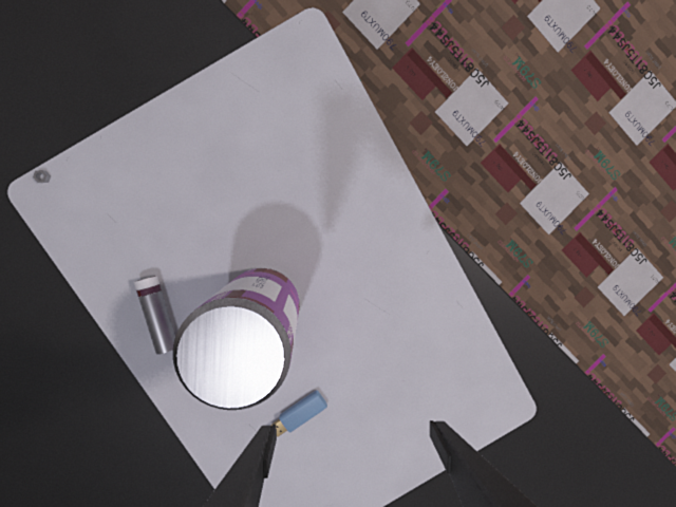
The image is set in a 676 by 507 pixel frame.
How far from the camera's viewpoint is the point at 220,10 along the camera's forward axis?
0.952ft

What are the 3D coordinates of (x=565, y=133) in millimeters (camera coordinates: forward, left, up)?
(974, -631, 332)

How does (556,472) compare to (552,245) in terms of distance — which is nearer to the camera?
(556,472)

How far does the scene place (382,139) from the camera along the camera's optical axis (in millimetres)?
308

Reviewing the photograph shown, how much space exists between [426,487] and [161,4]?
1.629 ft

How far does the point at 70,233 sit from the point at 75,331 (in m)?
0.086

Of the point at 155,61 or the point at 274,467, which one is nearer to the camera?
the point at 155,61

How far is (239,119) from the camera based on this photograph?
298 millimetres

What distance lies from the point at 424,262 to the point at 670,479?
1.156 feet

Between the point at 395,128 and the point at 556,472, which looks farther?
the point at 395,128

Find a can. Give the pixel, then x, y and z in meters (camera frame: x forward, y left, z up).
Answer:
[239,341], at (0.194, 0.055, -0.049)

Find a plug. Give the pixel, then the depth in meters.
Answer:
(300, 413), 0.319 meters

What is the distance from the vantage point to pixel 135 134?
294 millimetres

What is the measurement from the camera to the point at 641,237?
1021 mm

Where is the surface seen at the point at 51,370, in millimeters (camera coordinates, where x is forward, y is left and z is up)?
(312, 255, -104)

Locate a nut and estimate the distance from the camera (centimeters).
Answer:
(39,173), 29.0 centimeters

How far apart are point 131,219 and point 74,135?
0.267ft

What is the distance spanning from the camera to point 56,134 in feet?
0.958

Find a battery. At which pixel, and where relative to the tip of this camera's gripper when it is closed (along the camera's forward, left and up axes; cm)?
(155, 314), offset (14.7, 15.9, 2.3)

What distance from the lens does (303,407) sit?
0.318 m

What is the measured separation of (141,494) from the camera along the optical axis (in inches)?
12.99
